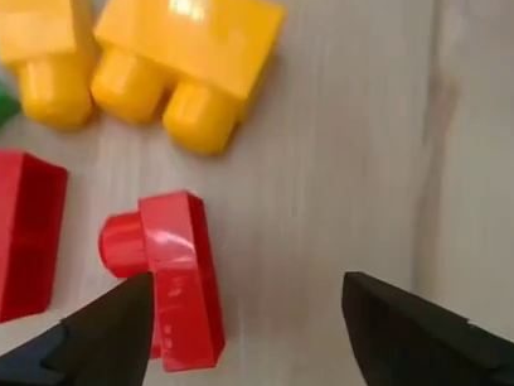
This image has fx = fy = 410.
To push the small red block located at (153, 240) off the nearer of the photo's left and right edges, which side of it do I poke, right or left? right
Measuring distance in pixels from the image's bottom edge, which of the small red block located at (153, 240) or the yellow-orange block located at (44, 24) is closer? the small red block
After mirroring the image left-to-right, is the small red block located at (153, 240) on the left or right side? right
